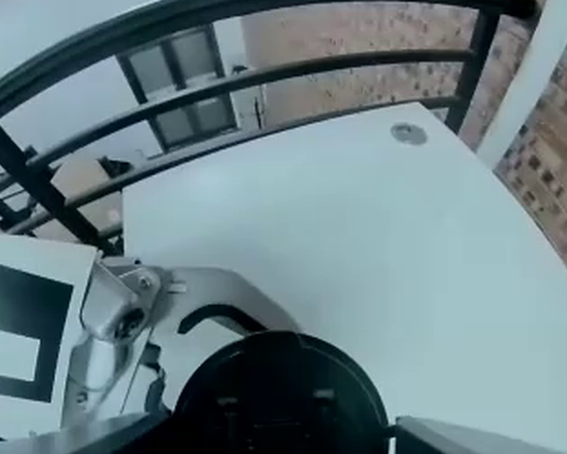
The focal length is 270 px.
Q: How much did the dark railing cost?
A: The photo gives no way to tell what the railing cost.
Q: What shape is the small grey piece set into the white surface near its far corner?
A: It is round, like a flat disc.
Q: the surface at column 99, row 299 further than 2 inches from cam
Format: JSON
A: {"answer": true}
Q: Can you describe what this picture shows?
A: A wrist or gripper camera looks down on a mostly empty white surface, with curved dark railings behind it, grey and white mechanical parts at the left, and a brownish patterned area beyond.
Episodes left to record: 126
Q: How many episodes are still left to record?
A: 126 episodes
